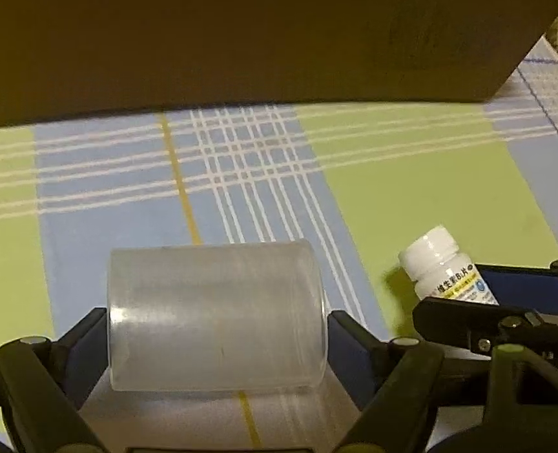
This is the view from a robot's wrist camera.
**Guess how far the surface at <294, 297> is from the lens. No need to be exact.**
About 15 cm.

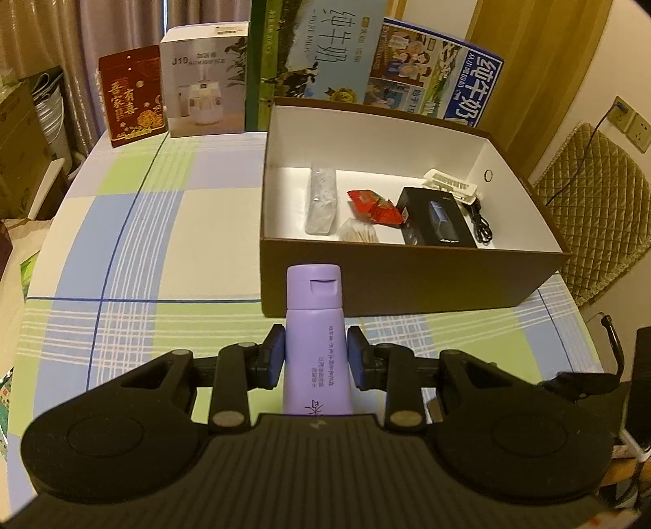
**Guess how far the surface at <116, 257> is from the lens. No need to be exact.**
About 31 cm.

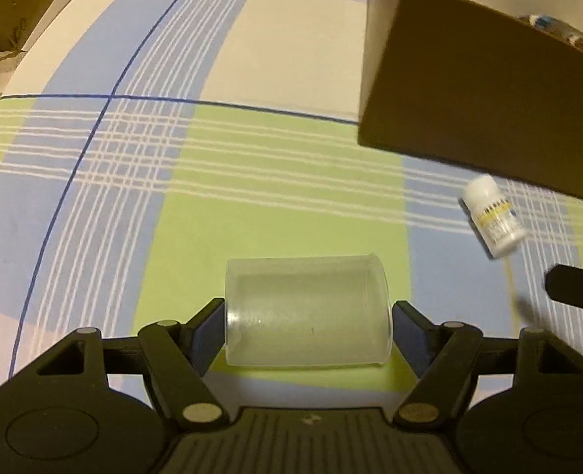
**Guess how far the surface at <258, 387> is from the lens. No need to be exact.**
About 17 cm.

